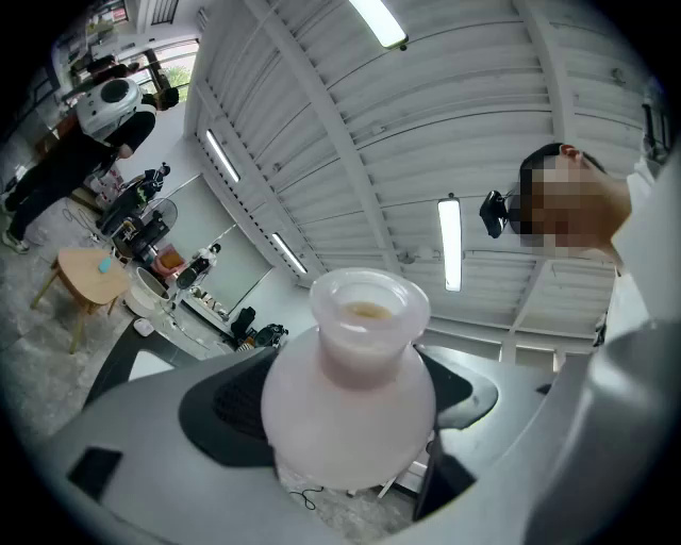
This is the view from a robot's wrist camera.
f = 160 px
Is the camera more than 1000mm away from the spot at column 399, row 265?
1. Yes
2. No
1
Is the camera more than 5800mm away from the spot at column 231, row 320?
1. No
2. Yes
1
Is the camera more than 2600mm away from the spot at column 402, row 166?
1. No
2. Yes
1
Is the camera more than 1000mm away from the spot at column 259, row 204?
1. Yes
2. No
1
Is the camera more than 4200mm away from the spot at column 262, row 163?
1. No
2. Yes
1
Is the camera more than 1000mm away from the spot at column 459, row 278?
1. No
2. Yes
2
